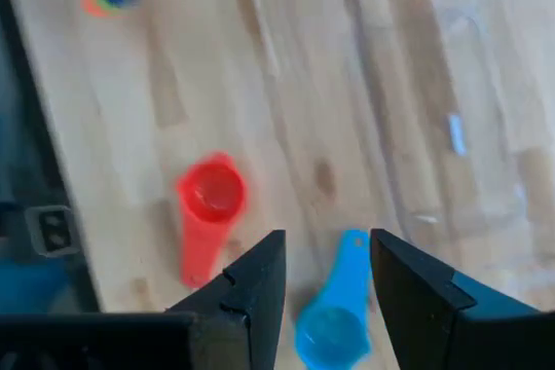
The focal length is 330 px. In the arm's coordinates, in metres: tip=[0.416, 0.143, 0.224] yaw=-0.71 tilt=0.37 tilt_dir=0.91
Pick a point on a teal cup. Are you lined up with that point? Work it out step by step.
Teal cup: at (331, 307)
Spot straight below the gripper: (315, 206)
Gap right in the picture ≈ 0.014 m
Gap up in the picture ≈ -0.091 m
Picture right, in the arm's axes = (cos(yaw), sin(yaw)) = (cos(-0.71), sin(-0.71)) = (0.758, -0.652)
Picture up, in the arm's axes = (-sin(yaw), cos(yaw)) = (0.652, 0.758)
Move = gap right × picture right + gap up × picture up = 0.014 × (0.758, -0.652) + (-0.091) × (0.652, 0.758) = (-0.049, -0.078) m
Target = tip + move = (0.416, 0.143) + (-0.049, -0.078) = (0.367, 0.065) m
Distance to move = √((-0.049)² + (-0.078)²) = 0.092 m
Lined up (within 0.02 m)? 0.092 ≥ 0.02, so no
